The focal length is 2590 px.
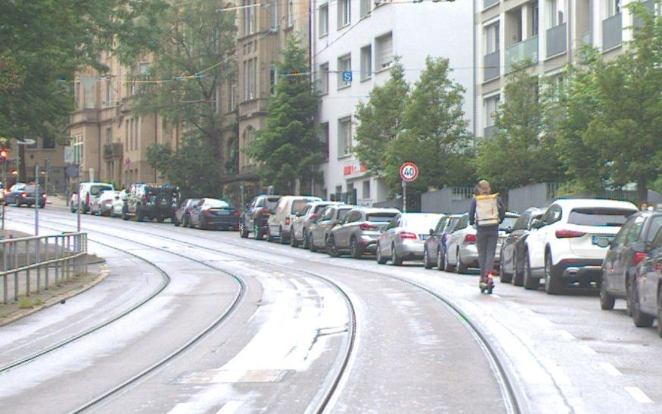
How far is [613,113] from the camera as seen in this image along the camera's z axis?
66.1 meters

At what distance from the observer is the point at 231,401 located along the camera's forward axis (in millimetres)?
19943

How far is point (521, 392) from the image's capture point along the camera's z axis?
20.2 metres

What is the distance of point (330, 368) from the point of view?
77.4 ft

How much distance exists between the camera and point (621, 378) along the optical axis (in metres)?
22.3

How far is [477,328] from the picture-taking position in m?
30.3

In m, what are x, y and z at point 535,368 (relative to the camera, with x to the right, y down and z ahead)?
(1.82, 1.44, 23.08)

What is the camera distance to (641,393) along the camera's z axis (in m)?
20.5

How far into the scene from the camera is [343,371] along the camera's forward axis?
23211 mm

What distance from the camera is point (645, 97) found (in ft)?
207
